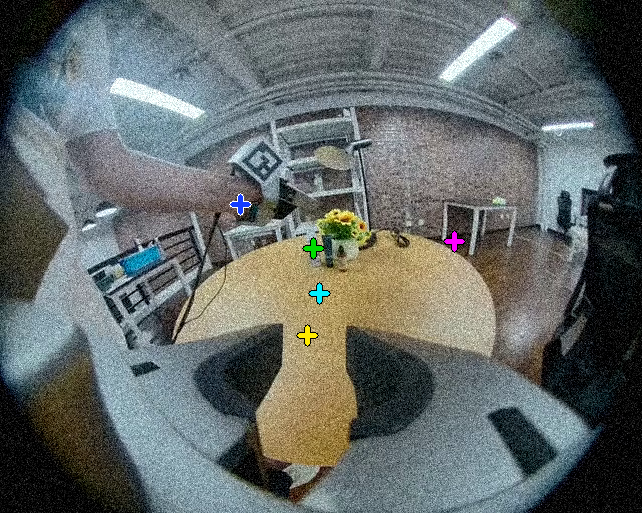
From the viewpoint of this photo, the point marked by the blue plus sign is 25.3 centimeters away.
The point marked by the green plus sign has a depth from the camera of 51.4 centimeters.
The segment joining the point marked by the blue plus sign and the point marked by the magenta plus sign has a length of 323.9 centimeters.
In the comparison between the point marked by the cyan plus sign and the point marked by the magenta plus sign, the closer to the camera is the point marked by the cyan plus sign.
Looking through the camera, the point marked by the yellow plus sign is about 26.4 centimeters away.
